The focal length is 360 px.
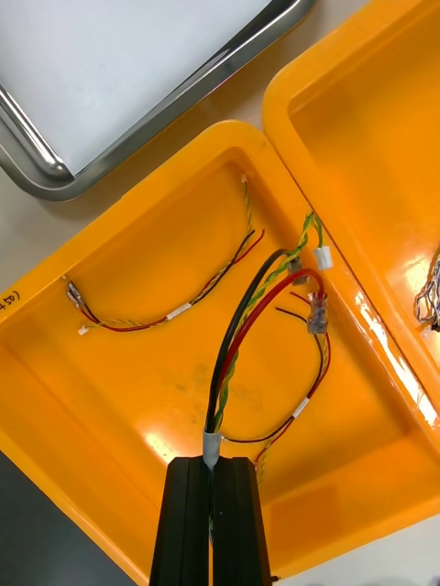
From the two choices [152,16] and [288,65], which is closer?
[288,65]

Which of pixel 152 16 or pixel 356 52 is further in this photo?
pixel 152 16

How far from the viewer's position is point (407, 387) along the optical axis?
0.843 feet

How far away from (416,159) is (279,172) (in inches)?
5.00

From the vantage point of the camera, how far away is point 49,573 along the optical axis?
43.0cm

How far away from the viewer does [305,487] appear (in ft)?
1.195

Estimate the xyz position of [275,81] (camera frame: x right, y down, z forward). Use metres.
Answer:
(0.036, -0.119, 0.202)

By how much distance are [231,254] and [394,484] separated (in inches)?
9.73

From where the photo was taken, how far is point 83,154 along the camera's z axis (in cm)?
28.1

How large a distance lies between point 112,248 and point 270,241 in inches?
5.17

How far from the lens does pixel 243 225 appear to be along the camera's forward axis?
29.2 centimetres

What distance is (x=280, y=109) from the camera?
0.680 ft

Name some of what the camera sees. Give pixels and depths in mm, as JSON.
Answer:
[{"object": "yellow bin", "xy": [109, 385], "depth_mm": 344}]

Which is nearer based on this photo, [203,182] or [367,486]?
[203,182]

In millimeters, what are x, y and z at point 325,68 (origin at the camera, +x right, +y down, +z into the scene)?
(64, -126, 200)

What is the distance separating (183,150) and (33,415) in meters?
0.265

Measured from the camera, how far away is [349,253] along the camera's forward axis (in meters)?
0.231

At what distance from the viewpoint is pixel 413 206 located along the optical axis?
0.279m
